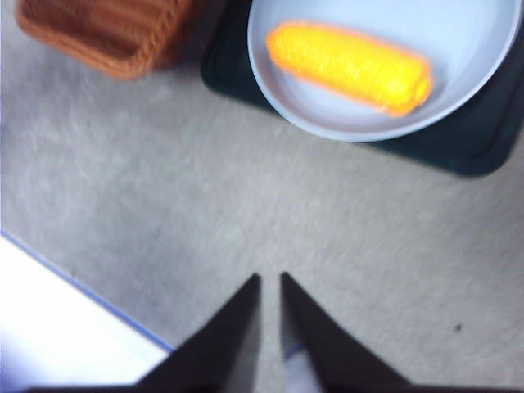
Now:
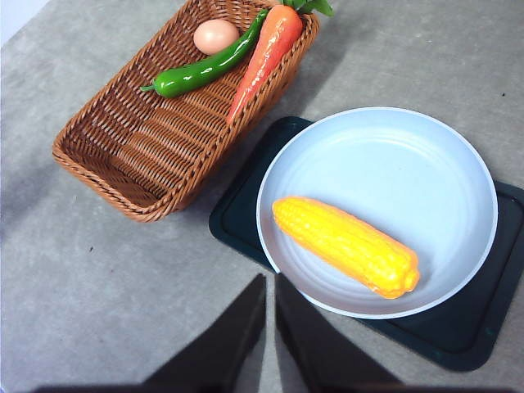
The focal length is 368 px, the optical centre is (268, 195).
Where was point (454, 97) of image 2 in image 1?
out of view
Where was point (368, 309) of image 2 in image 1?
[377, 130]
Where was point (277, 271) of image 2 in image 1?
[279, 111]
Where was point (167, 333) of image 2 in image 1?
[181, 190]
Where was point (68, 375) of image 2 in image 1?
[99, 240]
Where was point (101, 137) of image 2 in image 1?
[64, 1]
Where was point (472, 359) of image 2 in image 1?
[486, 164]
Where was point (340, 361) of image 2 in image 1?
on the gripper
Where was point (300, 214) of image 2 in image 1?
[296, 40]
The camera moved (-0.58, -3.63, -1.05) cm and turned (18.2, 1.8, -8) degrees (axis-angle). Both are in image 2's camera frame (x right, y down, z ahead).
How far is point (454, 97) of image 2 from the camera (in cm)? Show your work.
In image 1: out of view, so can't triangulate
Estimated depth ≈ 37.6 cm
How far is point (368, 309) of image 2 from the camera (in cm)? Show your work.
In image 1: (377, 130)
Lens distortion: small
Without the rotation = (377, 130) rotated by (-18.2, -1.8, 8) degrees = (364, 263)
Disparity in y = 263 - 309 = -46 px
Pixels from centre = 263 - 195 = 68 px
Depth = (focal length × move down - pixels from centre × move ahead) / disparity = (368 × (-3.63) - 68 × (-1.05)) / (-46) = (-1335.84 - (-71.4)) / (-46) = -1264.44 / (-46) = 27.5 cm
